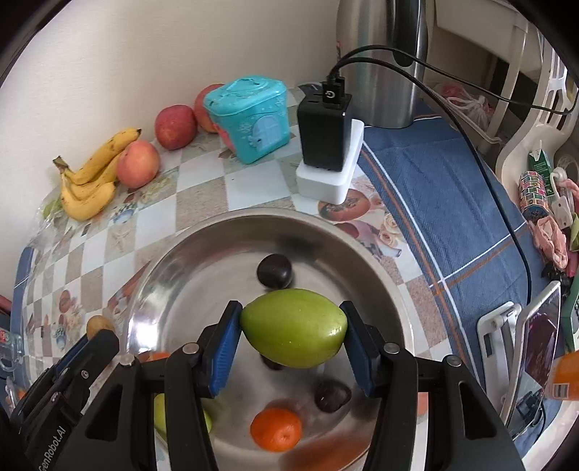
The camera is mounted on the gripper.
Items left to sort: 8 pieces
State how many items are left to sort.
There are 8 pieces left to sort.

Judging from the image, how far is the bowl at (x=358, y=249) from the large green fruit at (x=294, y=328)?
approx. 87 mm

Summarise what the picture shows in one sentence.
A black gripper is holding a green fruit over a big bowl of fruit on a patterned tablecloth.

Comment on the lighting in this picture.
Bright and fairly even.

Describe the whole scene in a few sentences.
A black gripper holds a round green fruit above a large, pale grey bowl that has several other fruits in it. The bowl sits on a checked tablecloth with a fruit pattern, and bananas, red fruits and a teal box stand near the wall behind it. To the right are a black and white device with a cable, a metallic cylinder, a blue surface and some clutter lower down.

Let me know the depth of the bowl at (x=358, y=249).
approx. 153 mm

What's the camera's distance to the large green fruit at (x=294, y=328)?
approx. 89 mm

